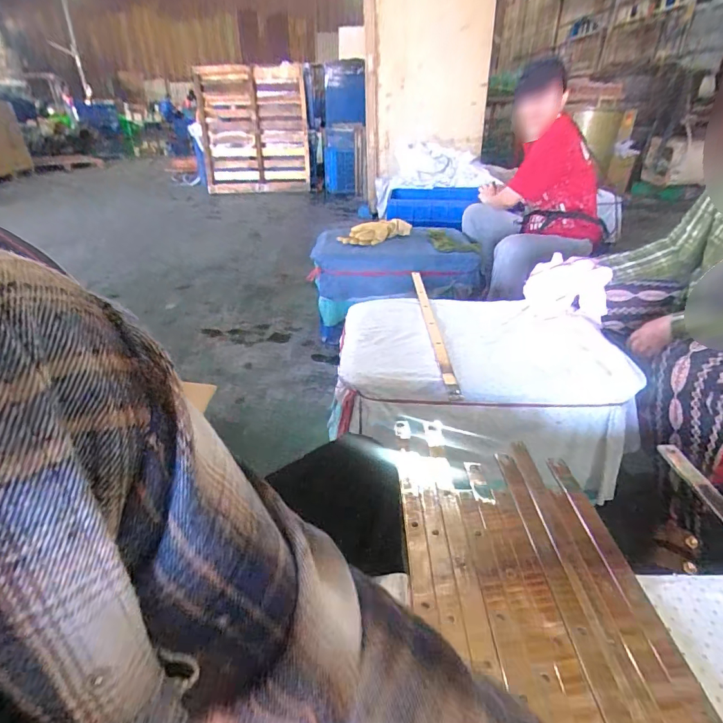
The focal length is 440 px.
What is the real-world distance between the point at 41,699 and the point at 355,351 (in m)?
0.841

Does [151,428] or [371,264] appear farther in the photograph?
[371,264]

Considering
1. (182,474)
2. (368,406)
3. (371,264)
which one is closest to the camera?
(182,474)

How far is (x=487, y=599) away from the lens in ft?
1.573

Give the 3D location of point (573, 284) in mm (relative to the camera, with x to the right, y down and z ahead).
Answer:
(531, -193, 1094)

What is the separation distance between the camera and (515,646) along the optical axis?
436 mm

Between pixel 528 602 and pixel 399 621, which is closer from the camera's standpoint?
pixel 399 621

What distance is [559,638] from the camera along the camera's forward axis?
43.3 cm

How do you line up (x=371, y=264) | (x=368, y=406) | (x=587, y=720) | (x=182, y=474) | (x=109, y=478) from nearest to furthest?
1. (x=109, y=478)
2. (x=182, y=474)
3. (x=587, y=720)
4. (x=368, y=406)
5. (x=371, y=264)

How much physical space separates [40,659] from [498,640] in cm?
41.7

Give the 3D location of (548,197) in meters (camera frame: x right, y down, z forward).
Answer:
(0.698, -0.612, 1.631)

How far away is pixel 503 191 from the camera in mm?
1698

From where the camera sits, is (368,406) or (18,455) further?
(368,406)

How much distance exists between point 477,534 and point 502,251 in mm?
1242

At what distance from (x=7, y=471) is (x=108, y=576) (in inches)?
2.41

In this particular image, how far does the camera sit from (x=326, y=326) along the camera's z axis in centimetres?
175.9

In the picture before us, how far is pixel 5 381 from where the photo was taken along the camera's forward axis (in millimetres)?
146

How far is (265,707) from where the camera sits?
260 mm

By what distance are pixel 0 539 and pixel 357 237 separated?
170.2 cm

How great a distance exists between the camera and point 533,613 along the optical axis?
0.457 meters

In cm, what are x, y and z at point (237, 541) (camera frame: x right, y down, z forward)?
(-6.7, 9.7, 23.6)

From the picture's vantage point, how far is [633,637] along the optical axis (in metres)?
0.412

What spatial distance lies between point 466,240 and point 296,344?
0.817 m
